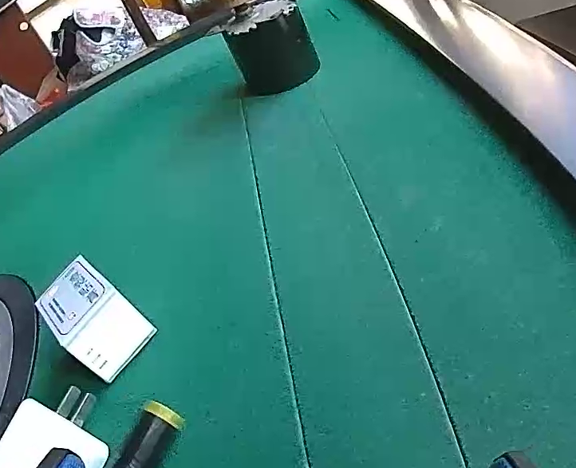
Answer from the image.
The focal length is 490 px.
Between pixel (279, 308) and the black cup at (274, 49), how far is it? The distance is about 8.1 inches.
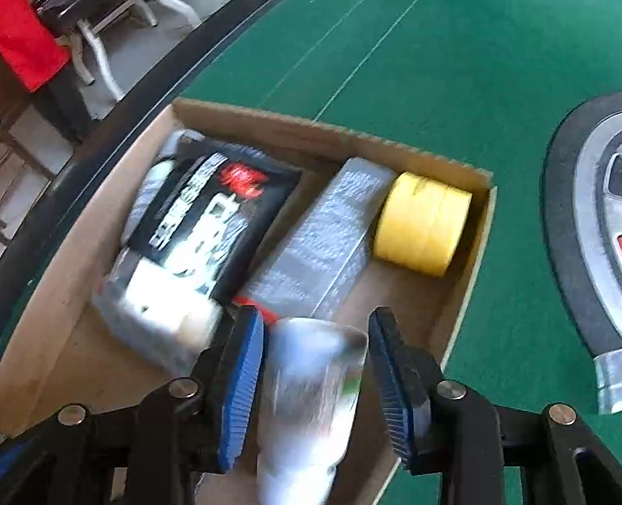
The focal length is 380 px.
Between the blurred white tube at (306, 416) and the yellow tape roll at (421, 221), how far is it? The distance is about 3.4 inches.
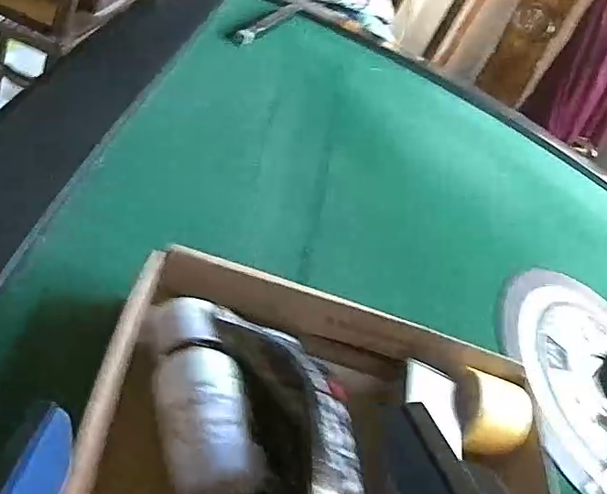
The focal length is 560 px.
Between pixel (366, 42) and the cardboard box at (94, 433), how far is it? The distance is about 23.1 inches.
